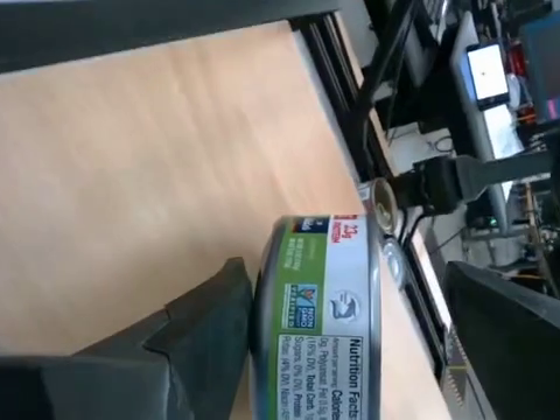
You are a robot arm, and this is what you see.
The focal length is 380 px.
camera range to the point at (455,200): 0.546 meters.
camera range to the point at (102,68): 0.124 meters.
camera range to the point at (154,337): 0.065 meters.
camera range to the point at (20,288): 0.097 meters.
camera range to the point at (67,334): 0.103 meters.
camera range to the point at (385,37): 0.486 meters.
